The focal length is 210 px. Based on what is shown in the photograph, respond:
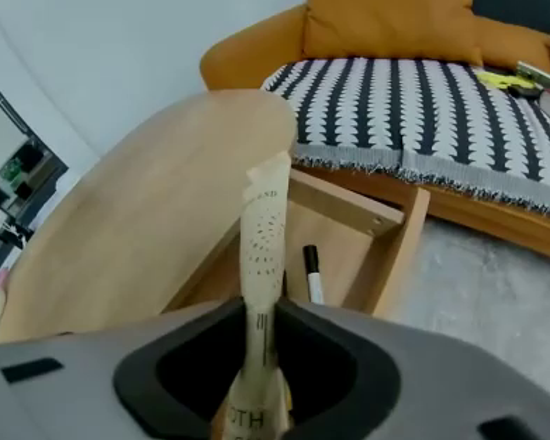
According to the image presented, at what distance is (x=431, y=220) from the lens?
590 mm

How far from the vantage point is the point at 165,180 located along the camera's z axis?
28.8 centimetres

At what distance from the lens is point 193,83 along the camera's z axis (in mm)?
673

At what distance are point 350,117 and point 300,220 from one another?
0.234m

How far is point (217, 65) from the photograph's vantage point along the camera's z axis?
40.9 centimetres

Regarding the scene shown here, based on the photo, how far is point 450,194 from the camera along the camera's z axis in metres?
0.354

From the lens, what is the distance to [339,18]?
0.447 m

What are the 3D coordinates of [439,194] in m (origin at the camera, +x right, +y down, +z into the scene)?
(0.325, -0.042, 0.364)

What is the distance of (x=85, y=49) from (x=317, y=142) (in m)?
0.703

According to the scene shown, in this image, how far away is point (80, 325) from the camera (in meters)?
0.187

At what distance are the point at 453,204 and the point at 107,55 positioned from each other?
3.228ft

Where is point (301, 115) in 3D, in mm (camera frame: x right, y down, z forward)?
(61, -226, 430)

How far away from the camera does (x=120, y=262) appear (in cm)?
22.4

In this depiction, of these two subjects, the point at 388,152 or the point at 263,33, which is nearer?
the point at 388,152

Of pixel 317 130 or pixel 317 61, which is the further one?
pixel 317 61

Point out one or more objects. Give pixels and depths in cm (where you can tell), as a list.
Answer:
- cream tube (266,222)
- open drawer (355,252): 28.3 cm
- marker (311,272): 27.0 cm

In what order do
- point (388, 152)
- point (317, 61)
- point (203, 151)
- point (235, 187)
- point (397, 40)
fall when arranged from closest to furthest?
point (235, 187)
point (203, 151)
point (388, 152)
point (397, 40)
point (317, 61)

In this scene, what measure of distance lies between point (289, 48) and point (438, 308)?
2.805ft
